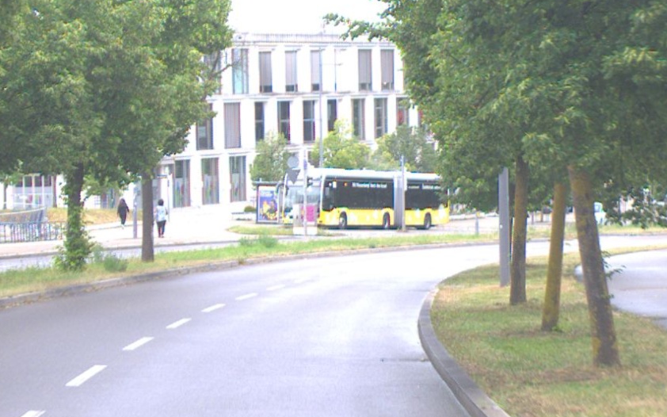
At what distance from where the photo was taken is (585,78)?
869 inches

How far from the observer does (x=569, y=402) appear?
21.0 metres

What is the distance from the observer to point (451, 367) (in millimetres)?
26871

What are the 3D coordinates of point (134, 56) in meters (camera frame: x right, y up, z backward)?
(-3.63, 2.76, -49.52)

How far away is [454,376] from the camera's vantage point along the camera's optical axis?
83.8 feet

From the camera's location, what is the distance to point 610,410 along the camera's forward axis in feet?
66.6

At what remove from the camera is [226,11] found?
57520 mm

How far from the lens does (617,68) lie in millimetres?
22230

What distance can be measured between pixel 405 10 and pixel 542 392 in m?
15.9

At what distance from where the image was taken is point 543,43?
23.5 meters

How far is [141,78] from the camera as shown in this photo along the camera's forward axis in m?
49.9

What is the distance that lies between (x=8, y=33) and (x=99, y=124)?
26.3 ft

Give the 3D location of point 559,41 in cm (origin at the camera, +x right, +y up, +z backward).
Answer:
(185, 136, -2229)

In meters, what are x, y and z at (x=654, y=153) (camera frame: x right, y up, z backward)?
(2.97, 0.51, -25.21)
